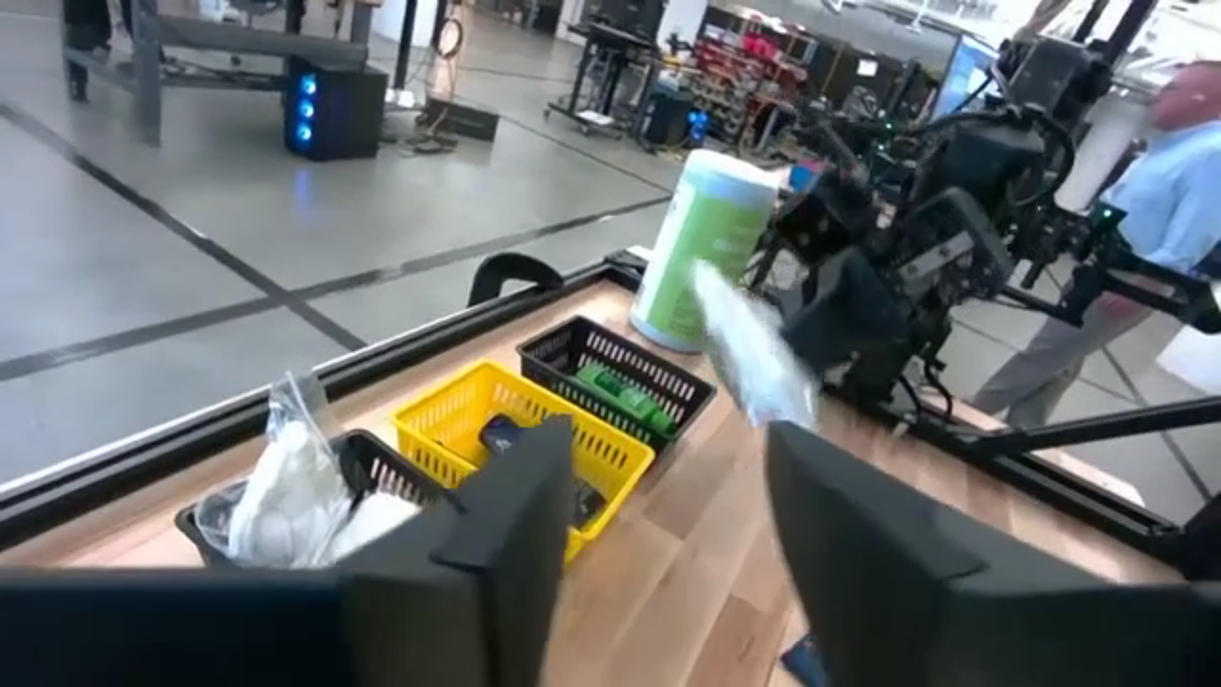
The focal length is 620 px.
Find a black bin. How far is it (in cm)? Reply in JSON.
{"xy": [579, 344], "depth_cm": 61.1}
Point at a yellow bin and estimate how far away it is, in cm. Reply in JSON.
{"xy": [443, 418], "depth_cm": 44.6}
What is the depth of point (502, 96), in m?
5.645
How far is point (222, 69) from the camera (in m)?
3.402
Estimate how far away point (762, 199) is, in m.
0.653
